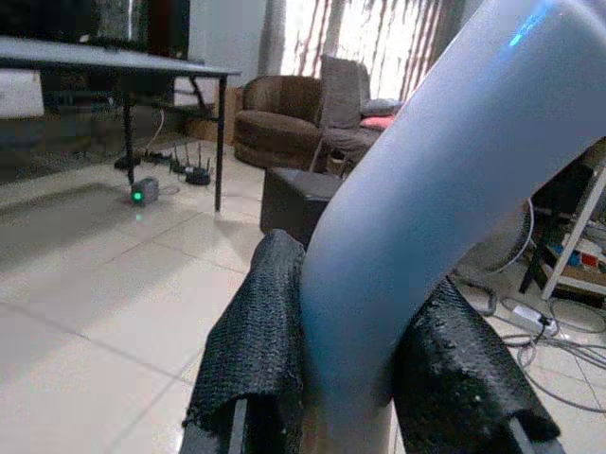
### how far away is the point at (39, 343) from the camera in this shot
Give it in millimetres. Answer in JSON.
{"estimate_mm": 908}

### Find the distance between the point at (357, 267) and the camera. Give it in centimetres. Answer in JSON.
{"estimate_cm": 6.3}

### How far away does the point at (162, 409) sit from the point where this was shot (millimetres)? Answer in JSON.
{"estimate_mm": 805}

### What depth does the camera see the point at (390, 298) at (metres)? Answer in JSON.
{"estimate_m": 0.061}

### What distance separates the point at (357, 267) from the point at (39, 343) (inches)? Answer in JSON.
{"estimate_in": 43.0}

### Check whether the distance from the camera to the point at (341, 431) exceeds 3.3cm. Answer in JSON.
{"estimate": true}

